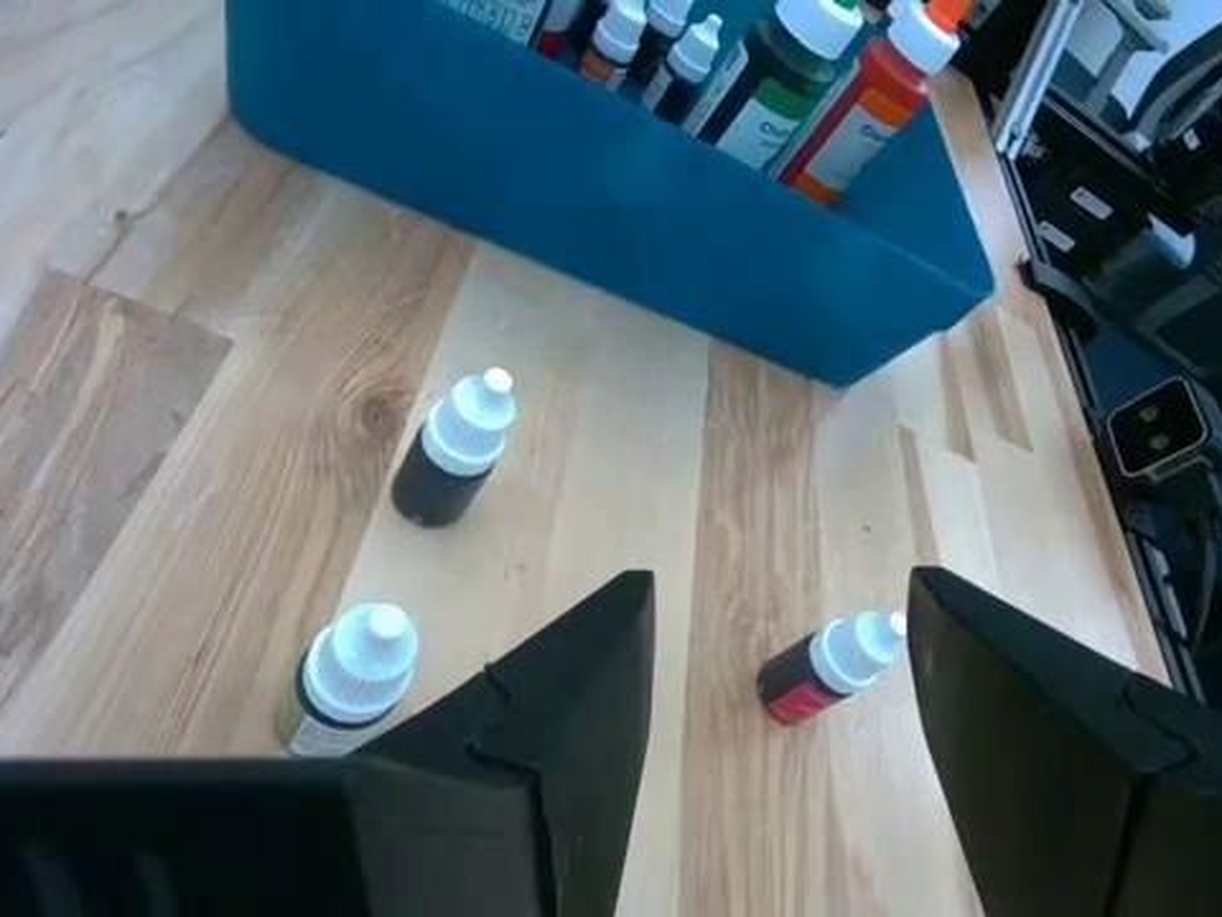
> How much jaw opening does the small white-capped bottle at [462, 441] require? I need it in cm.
1.7 cm
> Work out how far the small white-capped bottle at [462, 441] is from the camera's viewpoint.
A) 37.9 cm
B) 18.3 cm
B)
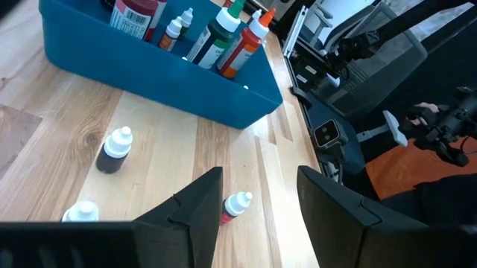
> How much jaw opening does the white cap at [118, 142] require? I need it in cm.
1.7 cm
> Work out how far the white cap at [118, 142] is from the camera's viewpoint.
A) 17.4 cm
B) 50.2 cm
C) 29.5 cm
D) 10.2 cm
A)
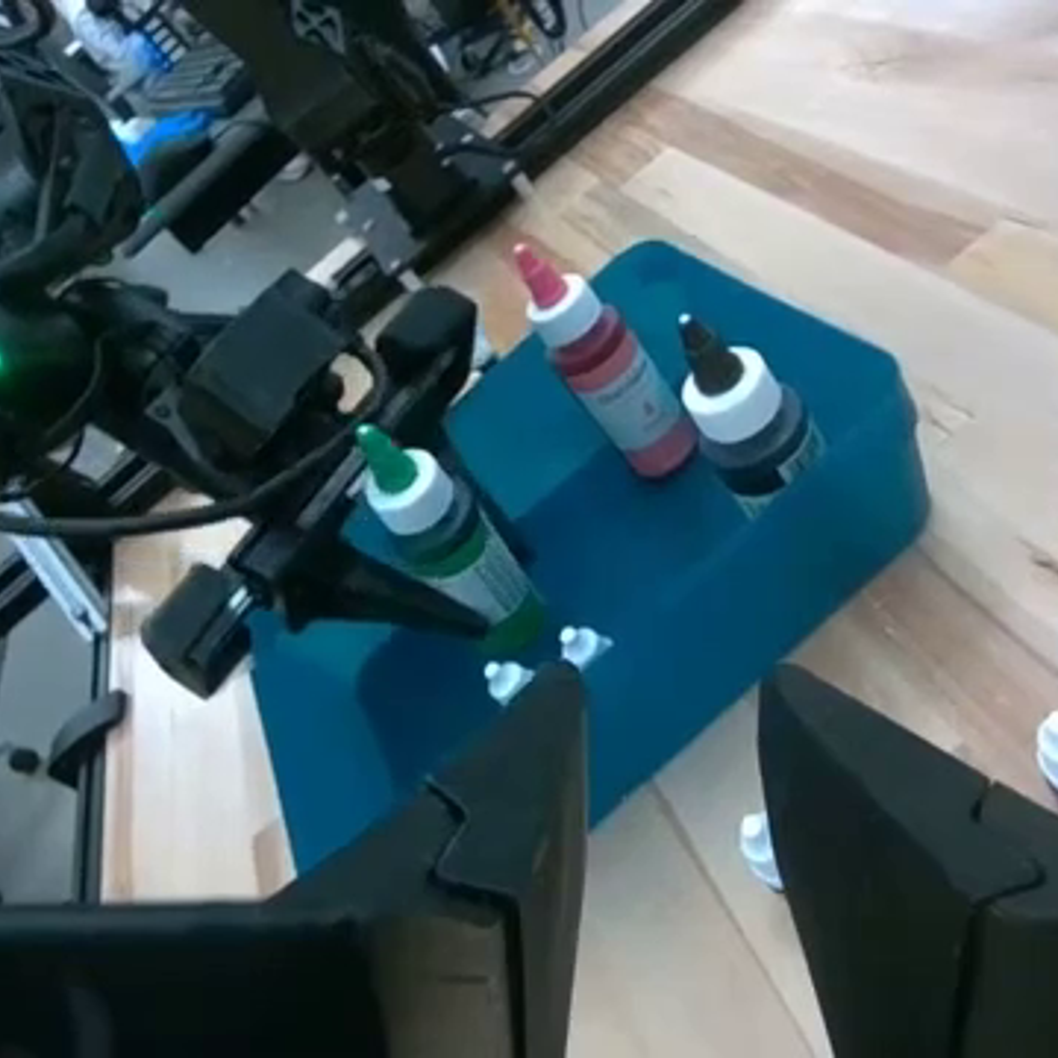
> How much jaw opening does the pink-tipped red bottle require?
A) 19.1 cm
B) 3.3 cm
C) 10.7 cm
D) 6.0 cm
B)
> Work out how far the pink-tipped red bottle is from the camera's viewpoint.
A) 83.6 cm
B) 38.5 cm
B)
